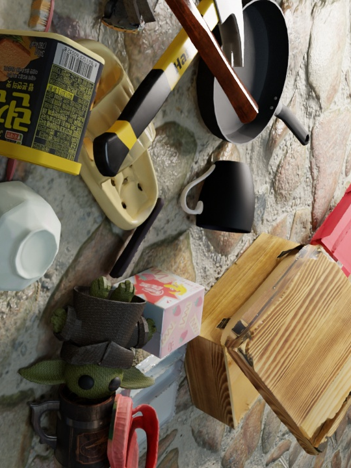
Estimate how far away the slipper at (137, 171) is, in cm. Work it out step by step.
Edges: (116, 56), (118, 228)
True size across the line of sight ≈ 19.7 cm
Apparent size = √((118 - 116)² + (228 - 56)²) = 172 px
Focal length ≈ 600 px
Distance from the camera = focal length × true size / apparent size = 600 × 19.7 / 172 = 68.7 cm
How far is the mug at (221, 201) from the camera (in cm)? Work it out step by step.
Edges: (179, 198), (255, 198)
True size across the line of sight ≈ 11.3 cm
Apparent size = 255 - 179 = 76 px
Distance from the camera = focal length × true size / apparent size = 600 × 11.3 / 76 = 89.2 cm
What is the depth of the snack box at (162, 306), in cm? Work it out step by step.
Edges: (159, 268), (159, 358)
True size across the line of sight ≈ 12.4 cm
Apparent size = 358 - 268 = 90 px
Distance from the camera = focal length × true size / apparent size = 600 × 12.4 / 90 = 82.7 cm
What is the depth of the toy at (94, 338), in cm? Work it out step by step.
Edges: (22, 376), (151, 377)
True size across the line of sight ≈ 15.9 cm
Apparent size = √((151 - 22)² + (377 - 376)²) = 129 px
Distance from the camera = focal length × true size / apparent size = 600 × 15.9 / 129 = 74.0 cm
